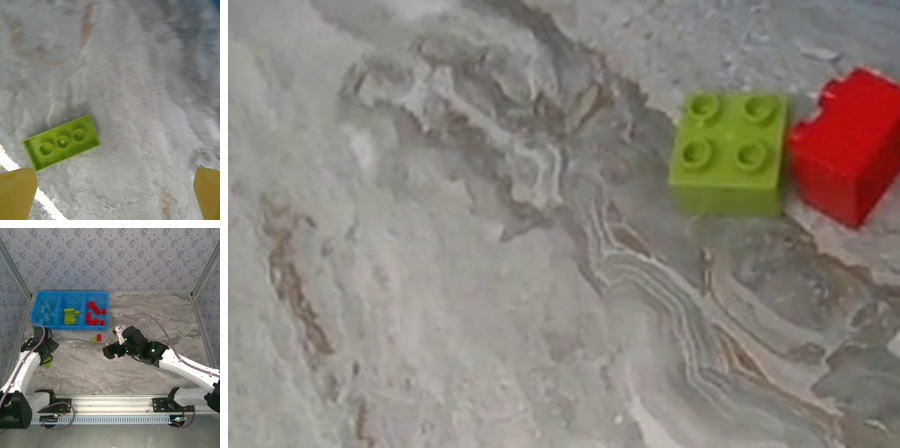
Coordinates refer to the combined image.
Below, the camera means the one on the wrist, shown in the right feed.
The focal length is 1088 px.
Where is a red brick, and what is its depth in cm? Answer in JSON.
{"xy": [854, 143], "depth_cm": 29.3}
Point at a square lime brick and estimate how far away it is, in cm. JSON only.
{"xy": [732, 151], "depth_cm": 31.6}
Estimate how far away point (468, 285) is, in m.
0.348
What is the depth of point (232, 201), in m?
0.390
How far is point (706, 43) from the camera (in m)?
0.358
